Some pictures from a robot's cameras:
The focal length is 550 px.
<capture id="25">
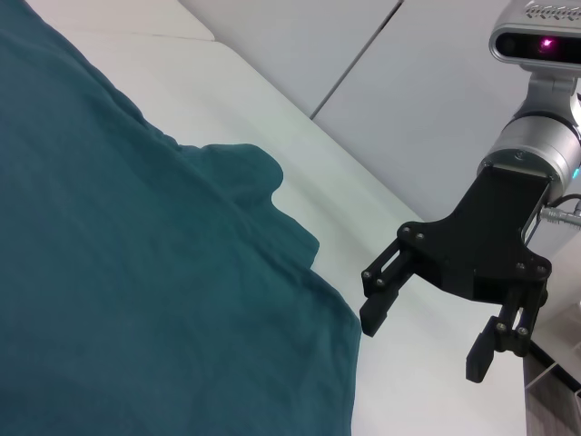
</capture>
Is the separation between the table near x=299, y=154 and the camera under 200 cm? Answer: Yes.
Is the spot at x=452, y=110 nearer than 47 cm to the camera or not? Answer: No.
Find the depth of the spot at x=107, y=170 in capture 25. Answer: 40.2 cm.
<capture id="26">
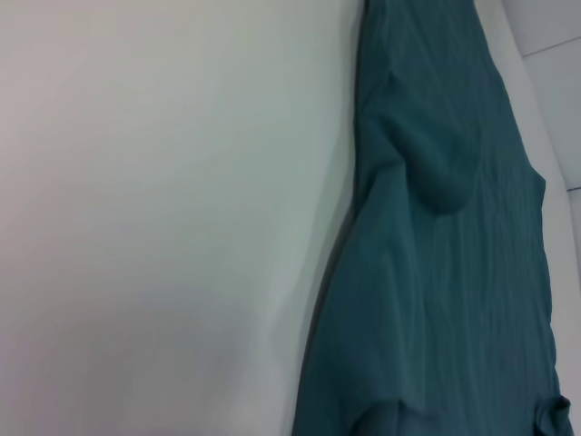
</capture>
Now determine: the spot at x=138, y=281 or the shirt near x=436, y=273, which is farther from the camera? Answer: The shirt near x=436, y=273.
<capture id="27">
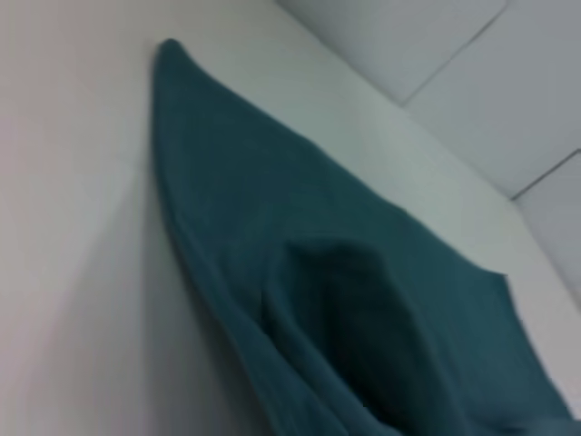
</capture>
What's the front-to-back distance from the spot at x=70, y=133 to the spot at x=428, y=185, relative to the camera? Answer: 47.1 cm.
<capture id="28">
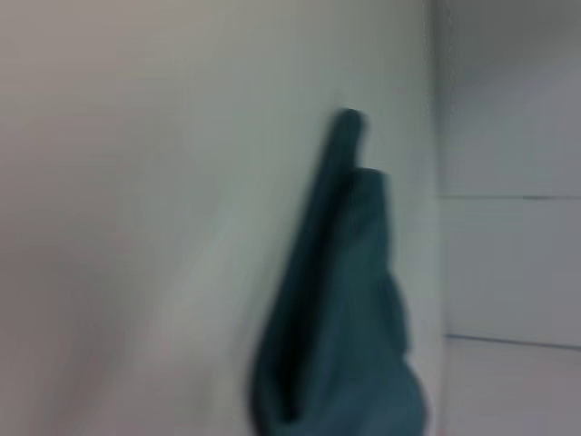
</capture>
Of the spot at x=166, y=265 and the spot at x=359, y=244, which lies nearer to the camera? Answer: The spot at x=166, y=265.
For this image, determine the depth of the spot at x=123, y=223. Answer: 14.1 cm.
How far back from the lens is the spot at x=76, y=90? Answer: 12.5 cm.
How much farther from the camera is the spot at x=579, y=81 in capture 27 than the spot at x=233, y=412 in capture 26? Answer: 80.6 cm.
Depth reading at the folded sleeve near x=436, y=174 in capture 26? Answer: 32.8 cm.
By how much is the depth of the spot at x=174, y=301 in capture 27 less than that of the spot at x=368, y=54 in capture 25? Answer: 47.7 cm.
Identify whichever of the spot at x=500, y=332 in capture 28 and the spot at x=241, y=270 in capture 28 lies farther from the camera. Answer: The spot at x=500, y=332 in capture 28.
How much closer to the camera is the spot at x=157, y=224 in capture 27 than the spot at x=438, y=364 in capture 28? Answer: 78.8 cm.
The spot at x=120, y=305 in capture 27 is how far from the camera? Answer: 26.0 cm.
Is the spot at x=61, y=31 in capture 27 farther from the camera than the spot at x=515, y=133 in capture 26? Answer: No.
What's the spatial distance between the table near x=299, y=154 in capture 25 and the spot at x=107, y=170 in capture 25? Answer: 30.9 cm.
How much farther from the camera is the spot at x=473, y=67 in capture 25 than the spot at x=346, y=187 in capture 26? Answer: 43.4 cm.
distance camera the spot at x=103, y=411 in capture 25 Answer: 26.0 cm.
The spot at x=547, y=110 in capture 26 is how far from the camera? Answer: 110.7 cm.
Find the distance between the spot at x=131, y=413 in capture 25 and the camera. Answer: 26.8 cm.
